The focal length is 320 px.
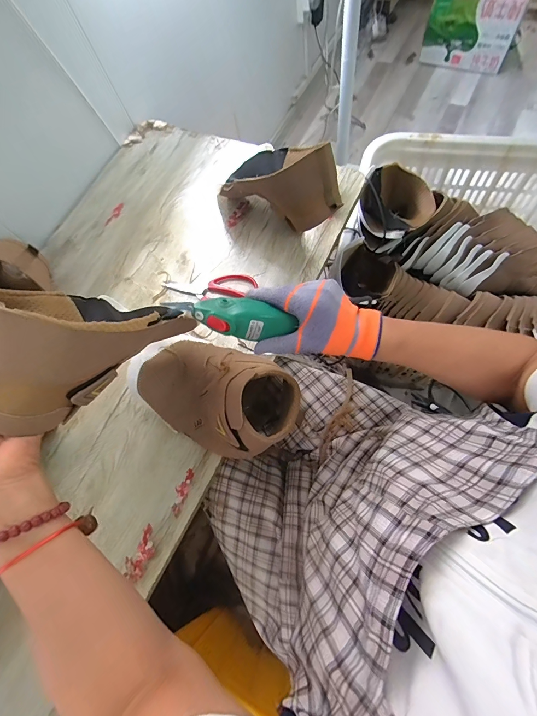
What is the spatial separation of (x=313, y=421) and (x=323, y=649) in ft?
1.093

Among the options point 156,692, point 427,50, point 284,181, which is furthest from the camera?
point 427,50

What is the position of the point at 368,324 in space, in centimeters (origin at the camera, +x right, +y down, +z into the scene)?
(11.9, -4.0, 38.6)

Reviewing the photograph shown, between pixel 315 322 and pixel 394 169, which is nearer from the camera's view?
pixel 315 322

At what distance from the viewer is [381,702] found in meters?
0.172

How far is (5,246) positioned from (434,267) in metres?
1.004

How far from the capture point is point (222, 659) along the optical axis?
66.5cm

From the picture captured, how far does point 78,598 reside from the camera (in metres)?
0.246

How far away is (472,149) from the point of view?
829 mm

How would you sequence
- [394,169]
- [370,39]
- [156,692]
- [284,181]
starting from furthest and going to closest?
[370,39], [394,169], [284,181], [156,692]

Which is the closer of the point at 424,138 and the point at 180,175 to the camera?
the point at 180,175

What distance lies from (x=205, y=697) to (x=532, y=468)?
1.023 ft

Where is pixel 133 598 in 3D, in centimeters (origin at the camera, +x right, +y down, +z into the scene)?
(-11.9, 21.2, 28.5)

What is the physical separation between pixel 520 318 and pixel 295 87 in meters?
1.450

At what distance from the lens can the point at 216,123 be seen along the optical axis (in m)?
1.149

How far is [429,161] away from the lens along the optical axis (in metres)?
0.896

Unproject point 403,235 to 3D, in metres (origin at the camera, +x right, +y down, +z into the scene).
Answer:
(0.337, -0.306, 0.804)

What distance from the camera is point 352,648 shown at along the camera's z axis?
0.210 metres

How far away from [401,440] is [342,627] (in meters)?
0.169

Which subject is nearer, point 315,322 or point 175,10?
point 315,322

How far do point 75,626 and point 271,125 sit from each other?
168.5 cm

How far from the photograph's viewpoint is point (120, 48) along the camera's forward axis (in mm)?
906

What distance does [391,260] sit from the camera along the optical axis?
82.1 centimetres
